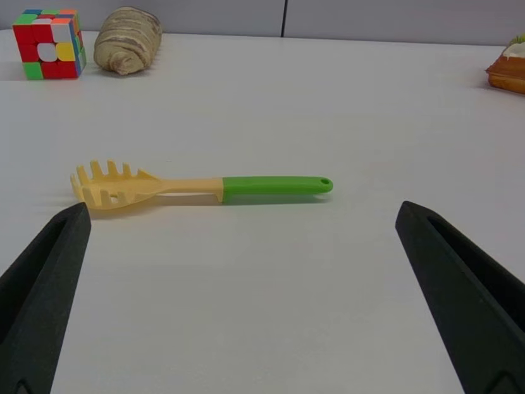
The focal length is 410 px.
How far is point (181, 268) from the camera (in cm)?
23.5
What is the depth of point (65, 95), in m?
0.41
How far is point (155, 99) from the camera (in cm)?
40.8
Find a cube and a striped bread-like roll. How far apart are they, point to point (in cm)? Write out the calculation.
Cube: pixel (47, 32), depth ≈ 41.3 cm
Striped bread-like roll: pixel (128, 38), depth ≈ 43.1 cm
Offset in the image plane ≈ 7.9 cm
Depth offset = 43.1 - 41.3 = 1.8 cm
Straight-line distance = √(offset in the image plane² + depth offset²) = √(7.9² + 1.8²) = 8.1 cm
